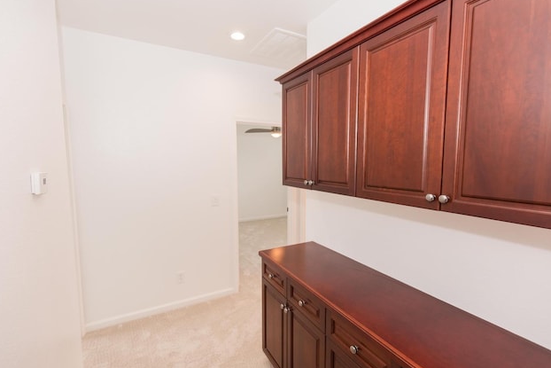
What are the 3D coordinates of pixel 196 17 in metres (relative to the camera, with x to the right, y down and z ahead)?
(-0.67, -1.41, 2.20)

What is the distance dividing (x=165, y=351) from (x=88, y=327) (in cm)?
93

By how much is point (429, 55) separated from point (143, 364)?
9.39 ft

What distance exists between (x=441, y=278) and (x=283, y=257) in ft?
3.33

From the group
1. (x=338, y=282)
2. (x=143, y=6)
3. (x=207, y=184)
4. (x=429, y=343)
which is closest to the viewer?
(x=429, y=343)

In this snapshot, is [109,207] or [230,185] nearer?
[109,207]

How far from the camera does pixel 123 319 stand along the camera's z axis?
2.73 m

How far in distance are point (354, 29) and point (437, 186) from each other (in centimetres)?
134

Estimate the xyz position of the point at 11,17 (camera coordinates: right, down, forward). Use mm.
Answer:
(-1015, -640, 1008)

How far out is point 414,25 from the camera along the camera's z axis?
3.70ft

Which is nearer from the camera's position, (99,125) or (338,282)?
(338,282)

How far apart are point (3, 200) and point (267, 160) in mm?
6577

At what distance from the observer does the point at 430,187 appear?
1085mm

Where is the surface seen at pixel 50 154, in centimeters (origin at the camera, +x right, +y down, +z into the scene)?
(-124, -16, 145)

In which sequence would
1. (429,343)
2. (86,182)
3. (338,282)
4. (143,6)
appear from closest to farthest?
1. (429,343)
2. (338,282)
3. (143,6)
4. (86,182)

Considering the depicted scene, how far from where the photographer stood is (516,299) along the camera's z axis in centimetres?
109

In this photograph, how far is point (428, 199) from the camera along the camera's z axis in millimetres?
1084

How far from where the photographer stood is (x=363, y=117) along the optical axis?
1.40 m

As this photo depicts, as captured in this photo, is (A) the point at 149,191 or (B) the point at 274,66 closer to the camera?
(A) the point at 149,191

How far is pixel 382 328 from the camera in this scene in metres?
1.14

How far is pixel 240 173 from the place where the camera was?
711 centimetres

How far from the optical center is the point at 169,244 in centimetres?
292

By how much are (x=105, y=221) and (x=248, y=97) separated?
2067 mm
